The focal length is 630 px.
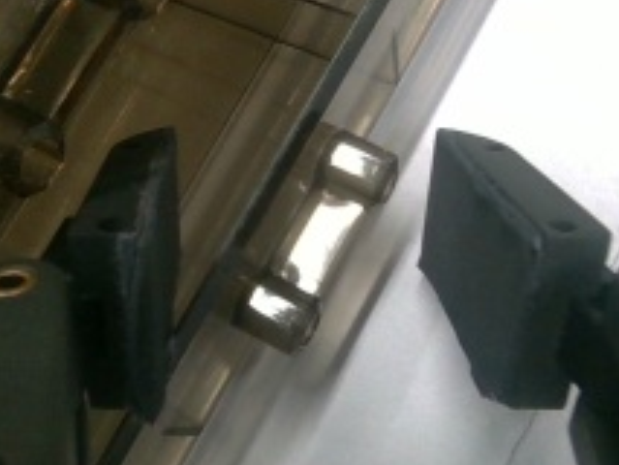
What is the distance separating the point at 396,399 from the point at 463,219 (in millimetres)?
35

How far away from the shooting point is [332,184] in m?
0.097

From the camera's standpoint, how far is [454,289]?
0.295 feet

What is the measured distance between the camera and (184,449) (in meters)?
0.109

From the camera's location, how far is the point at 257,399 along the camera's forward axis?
109mm

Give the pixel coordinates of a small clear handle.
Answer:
[321,233]

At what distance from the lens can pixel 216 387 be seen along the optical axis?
110mm

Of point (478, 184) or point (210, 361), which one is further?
point (210, 361)

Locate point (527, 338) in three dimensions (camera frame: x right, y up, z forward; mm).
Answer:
(25, -12, 75)

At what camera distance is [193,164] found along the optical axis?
12.1 cm

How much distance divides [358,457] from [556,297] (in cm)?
4.7

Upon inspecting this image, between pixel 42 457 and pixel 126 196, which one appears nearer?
pixel 42 457

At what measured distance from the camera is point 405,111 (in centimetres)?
12.0

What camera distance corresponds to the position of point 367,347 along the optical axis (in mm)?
109

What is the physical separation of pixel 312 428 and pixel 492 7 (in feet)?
0.278

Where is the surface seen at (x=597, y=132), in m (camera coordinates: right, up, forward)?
(0.049, 0.017, 0.112)

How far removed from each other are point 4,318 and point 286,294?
0.135ft

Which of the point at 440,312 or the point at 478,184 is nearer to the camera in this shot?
the point at 478,184
